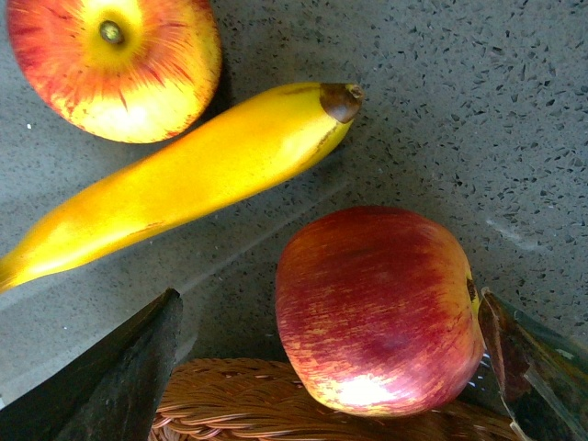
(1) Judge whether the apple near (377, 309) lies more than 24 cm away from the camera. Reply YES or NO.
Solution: NO
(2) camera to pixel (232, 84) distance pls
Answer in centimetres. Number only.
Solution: 17.7
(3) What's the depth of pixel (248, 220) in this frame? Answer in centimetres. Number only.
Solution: 19.8
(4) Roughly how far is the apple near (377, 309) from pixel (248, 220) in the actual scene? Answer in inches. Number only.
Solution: 4.3
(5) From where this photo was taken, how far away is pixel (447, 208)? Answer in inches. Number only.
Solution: 6.0
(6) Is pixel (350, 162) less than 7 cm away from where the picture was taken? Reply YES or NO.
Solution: NO
